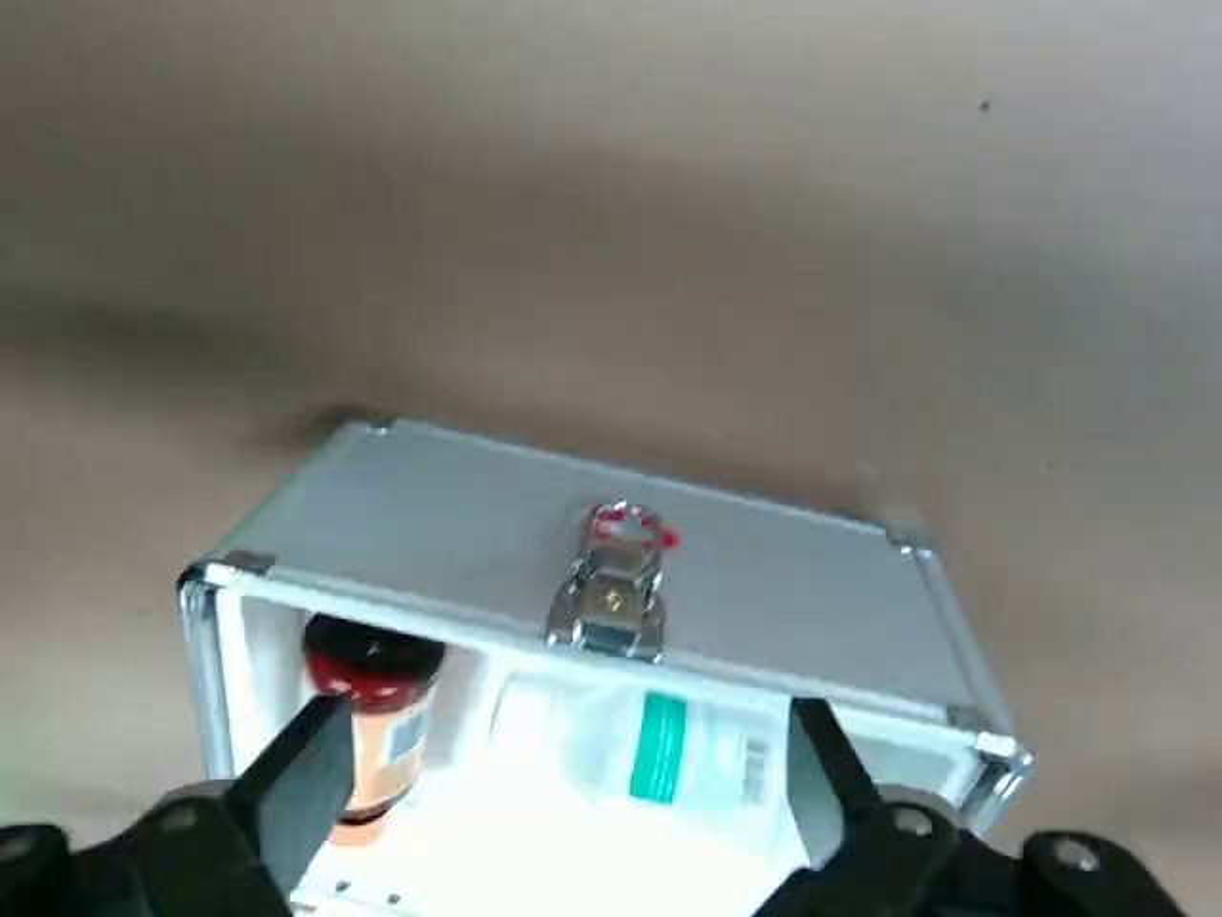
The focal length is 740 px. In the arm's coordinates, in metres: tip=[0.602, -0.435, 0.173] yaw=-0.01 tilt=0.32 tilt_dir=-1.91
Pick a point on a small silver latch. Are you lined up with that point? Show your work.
Small silver latch: at (608, 610)
Spot straight below the gripper: (644, 421)
Offset right in the picture ≈ 0.000 m
Offset up in the picture ≈ -0.015 m
Picture right, in the arm's axes = (cos(yaw), sin(yaw)) = (cos(-0.01), sin(-0.01)) = (1.000, -0.010)
Picture up, in the arm's axes = (-sin(yaw), cos(yaw)) = (0.010, 1.000)
Move = offset right × picture right + offset up × picture up = 0.000 × (1.000, -0.010) + (-0.015) × (0.010, 1.000) = (0.000, -0.015) m
New position = tip + move = (0.602, -0.435) + (0.000, -0.015) = (0.602, -0.450) m
Distance to move = √(0.000² + (-0.015)²) = 0.015 m
Lined up (within 0.02 m)? 0.015 < 0.02, so yes
